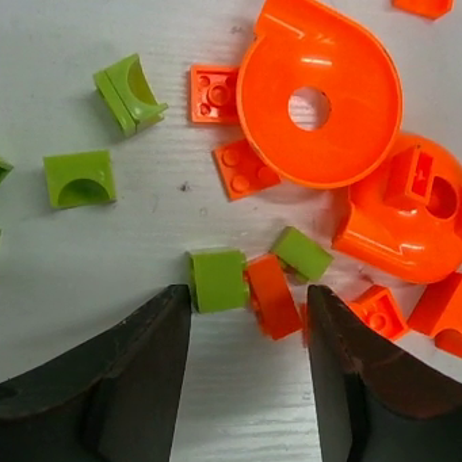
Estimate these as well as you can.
- object width the orange plate near x=306, y=46: 47mm.
- distance from camera to the small orange brick near x=247, y=175: 155mm.
